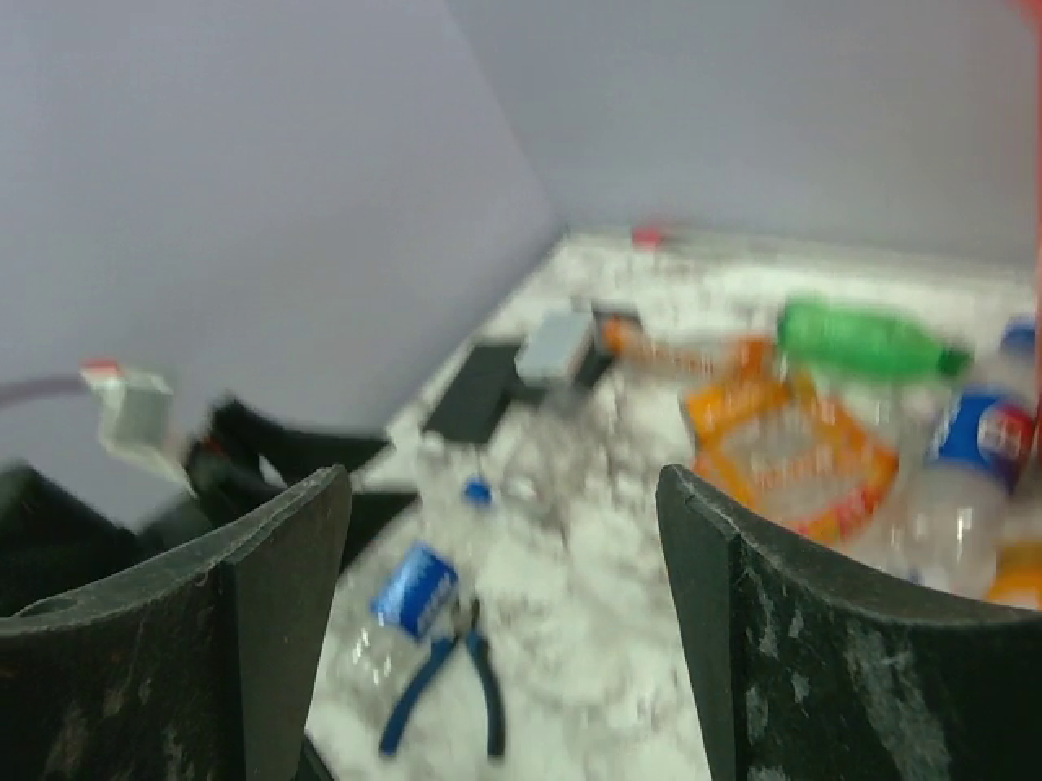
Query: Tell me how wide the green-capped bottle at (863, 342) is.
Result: Just about 6.1 cm.
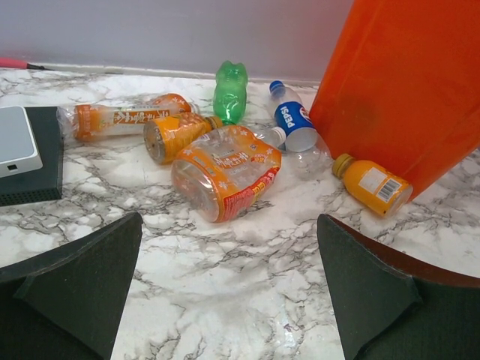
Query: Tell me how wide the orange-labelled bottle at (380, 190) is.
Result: Just about 6.0 cm.
